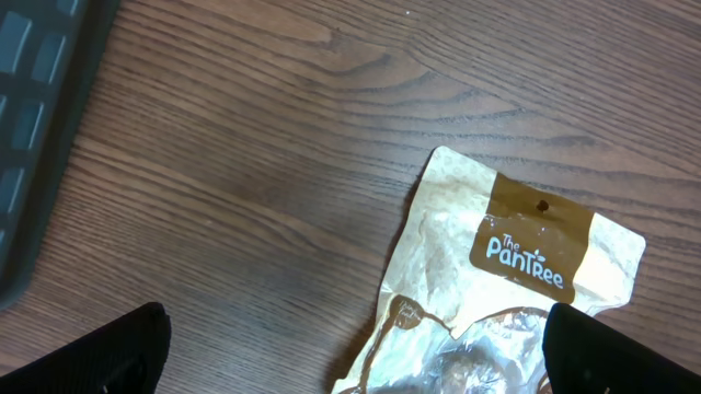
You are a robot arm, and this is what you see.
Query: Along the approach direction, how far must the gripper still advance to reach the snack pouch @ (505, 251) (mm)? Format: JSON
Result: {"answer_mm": 109}
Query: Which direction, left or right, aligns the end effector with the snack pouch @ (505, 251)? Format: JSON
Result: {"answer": "right"}
